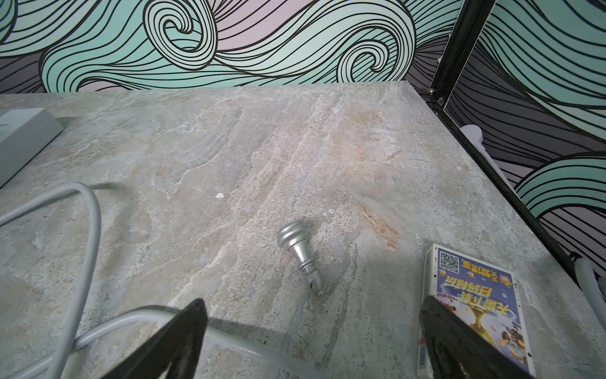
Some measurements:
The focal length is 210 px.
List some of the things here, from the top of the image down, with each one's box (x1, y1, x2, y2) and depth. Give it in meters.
grey cable: [0, 182, 101, 379]; 0.142 m
silver metal bottle stopper: [277, 221, 324, 293]; 0.182 m
grey cable: [6, 310, 327, 379]; 0.143 m

